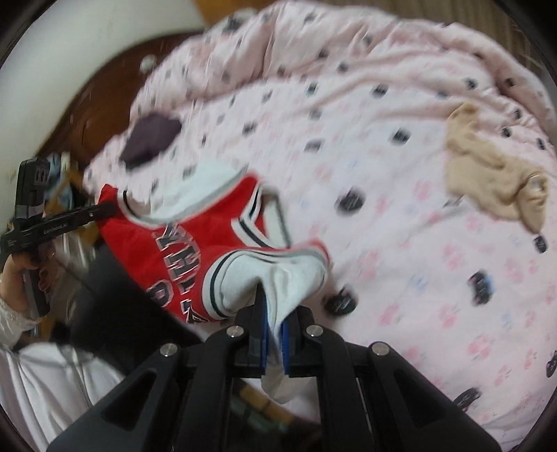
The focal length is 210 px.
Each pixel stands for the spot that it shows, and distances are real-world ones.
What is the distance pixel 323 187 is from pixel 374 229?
3.51 inches

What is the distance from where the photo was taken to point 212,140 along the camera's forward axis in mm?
451

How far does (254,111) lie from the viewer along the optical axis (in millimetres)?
466

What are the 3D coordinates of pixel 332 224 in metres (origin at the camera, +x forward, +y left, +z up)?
(0.240, -0.068, 0.013)

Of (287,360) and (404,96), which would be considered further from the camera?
(404,96)

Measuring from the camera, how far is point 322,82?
0.403 m

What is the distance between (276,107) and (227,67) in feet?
1.079

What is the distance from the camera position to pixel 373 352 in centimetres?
6.2

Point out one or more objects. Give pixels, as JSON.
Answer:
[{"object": "red jersey", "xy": [181, 243]}]

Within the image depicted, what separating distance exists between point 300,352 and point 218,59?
2.673 feet

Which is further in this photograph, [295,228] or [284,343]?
[295,228]

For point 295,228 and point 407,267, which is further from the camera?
point 295,228

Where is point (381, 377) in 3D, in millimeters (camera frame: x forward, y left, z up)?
(50, -34, -45)

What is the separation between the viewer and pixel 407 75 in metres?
0.284

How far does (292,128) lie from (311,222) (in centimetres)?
21.8

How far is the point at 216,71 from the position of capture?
0.571 m

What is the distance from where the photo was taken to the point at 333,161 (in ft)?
0.952

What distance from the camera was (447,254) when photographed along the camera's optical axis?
0.169 m
